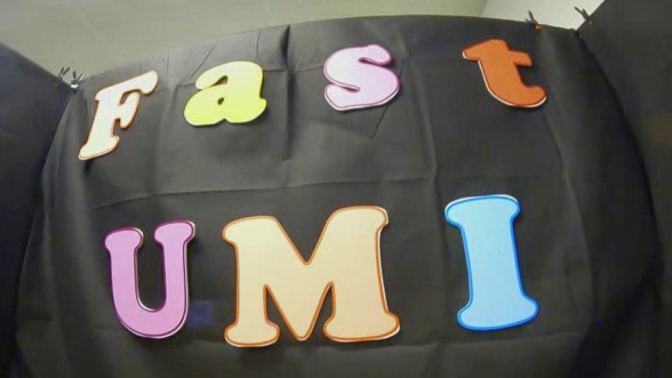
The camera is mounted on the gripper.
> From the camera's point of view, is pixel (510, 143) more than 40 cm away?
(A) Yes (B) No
A
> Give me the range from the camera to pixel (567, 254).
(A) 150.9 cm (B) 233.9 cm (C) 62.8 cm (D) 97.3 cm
C
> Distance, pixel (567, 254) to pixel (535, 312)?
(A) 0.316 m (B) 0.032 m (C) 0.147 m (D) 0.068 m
C
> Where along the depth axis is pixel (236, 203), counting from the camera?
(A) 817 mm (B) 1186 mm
A
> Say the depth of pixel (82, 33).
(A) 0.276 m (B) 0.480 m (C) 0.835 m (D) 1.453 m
D
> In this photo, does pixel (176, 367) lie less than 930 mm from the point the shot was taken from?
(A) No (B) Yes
B
